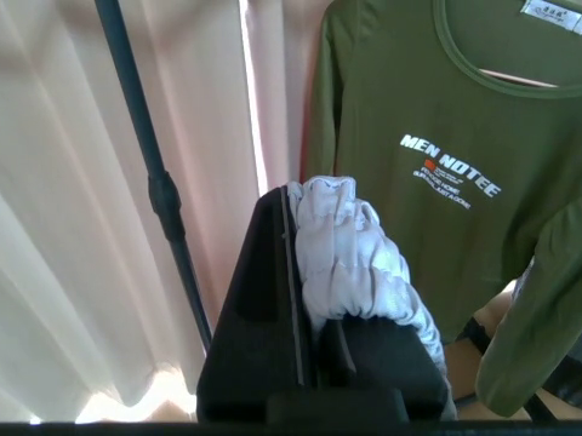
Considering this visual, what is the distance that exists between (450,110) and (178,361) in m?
0.924

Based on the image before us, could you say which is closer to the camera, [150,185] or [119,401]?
[150,185]

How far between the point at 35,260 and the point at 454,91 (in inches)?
28.17

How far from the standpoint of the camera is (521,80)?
0.450 m

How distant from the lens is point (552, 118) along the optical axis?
1.449 ft

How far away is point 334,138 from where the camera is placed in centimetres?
66.0

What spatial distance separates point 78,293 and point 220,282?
0.303 metres

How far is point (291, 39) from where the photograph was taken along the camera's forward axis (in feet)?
1.846

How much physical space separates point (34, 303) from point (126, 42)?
66.8cm

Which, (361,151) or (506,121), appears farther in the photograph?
(361,151)

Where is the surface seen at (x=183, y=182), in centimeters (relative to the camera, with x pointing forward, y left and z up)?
(71.9, 19.9, 6.5)

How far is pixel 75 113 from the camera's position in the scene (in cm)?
55.0

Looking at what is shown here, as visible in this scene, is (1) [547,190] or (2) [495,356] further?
(2) [495,356]

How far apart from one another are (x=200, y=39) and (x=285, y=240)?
1.683 feet

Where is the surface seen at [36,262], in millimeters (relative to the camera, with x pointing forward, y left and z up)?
(673, 454, -79)

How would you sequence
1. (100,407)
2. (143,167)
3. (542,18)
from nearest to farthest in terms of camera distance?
(542,18), (143,167), (100,407)

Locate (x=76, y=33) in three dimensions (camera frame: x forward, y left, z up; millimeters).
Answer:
(467, 264, 228)

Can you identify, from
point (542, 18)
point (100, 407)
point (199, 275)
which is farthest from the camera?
point (100, 407)

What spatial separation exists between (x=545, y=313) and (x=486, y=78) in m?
0.349

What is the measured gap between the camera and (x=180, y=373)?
110.7 centimetres

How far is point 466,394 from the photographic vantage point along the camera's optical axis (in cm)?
107.5

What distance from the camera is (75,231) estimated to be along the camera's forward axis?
67.8 cm

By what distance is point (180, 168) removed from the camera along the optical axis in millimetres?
697
